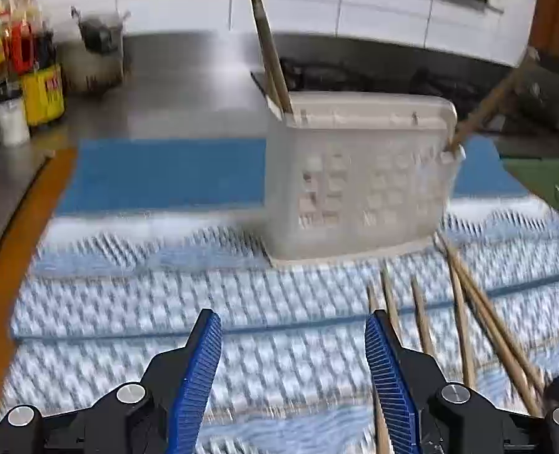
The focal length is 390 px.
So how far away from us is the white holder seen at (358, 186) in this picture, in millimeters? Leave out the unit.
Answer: 318
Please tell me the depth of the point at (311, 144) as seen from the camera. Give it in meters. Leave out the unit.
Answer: 0.28
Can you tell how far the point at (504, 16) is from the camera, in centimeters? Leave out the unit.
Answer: 112
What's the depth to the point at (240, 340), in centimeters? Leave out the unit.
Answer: 29
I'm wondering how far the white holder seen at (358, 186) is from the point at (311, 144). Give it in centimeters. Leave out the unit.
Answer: 6
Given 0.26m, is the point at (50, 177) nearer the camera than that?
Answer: no
